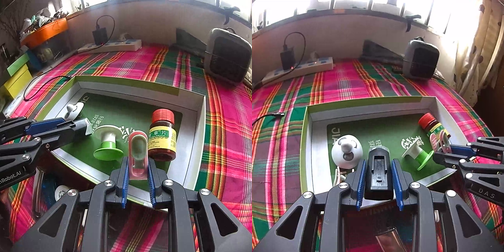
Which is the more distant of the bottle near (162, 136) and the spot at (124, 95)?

I think the spot at (124, 95).

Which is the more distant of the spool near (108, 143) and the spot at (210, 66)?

I think the spot at (210, 66).

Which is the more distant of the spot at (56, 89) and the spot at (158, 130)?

I think the spot at (56, 89).

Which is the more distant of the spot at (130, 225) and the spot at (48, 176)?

I think the spot at (48, 176).

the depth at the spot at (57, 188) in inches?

I'd say 4.4 inches.

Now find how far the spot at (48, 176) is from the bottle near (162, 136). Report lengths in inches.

Best guess: 6.2 inches.

